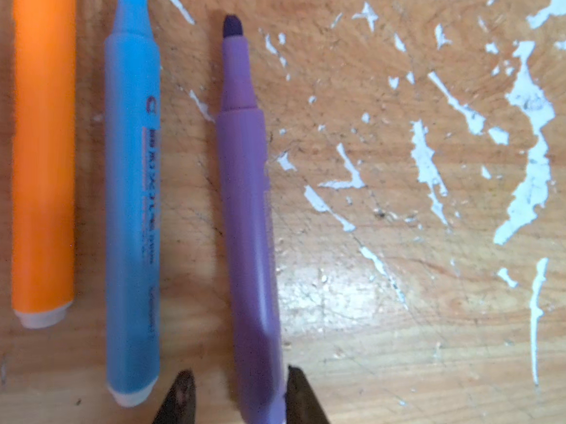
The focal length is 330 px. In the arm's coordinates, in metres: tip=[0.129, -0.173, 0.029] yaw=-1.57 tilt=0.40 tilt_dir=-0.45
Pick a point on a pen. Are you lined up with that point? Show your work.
Pen: pixel (133, 57)
Spot straight below the gripper: (220, 351)
Error right in the image ≈ -0.025 m
Error up in the image ≈ 0.087 m
Image right, in the arm's axes = (cos(yaw), sin(yaw)) = (cos(-1.57), sin(-1.57)) = (0.001, -1.000)
Image up, in the arm's axes = (-sin(yaw), cos(yaw)) = (1.000, 0.001)
Move = error right × image right + error up × image up = -0.025 × (0.001, -1.000) + 0.087 × (1.000, 0.001) = (0.087, 0.025) m
New position = tip + move = (0.129, -0.173) + (0.087, 0.025) = (0.216, -0.148) m
Length of the move = √(0.087² + 0.025²) = 0.091 m
Lined up (within 0.02 m)? 0.091 ≥ 0.02, so no
